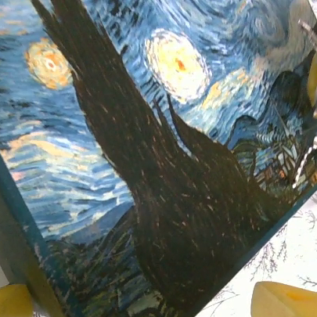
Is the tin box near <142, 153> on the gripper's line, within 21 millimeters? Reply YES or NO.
NO
